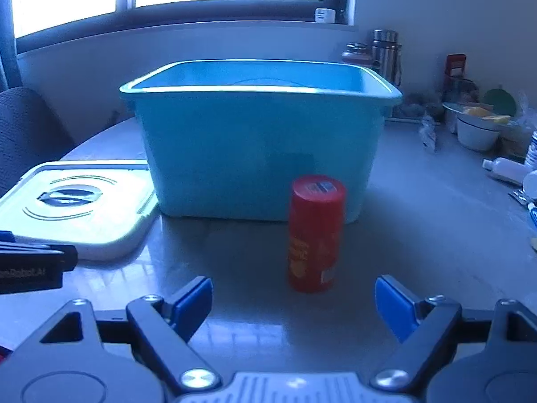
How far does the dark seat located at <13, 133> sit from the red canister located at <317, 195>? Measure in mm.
967
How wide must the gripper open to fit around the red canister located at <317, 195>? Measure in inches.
1.7
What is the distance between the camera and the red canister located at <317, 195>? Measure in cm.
26.7
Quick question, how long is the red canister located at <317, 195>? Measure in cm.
11.1
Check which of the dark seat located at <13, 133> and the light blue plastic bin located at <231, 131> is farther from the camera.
dark seat
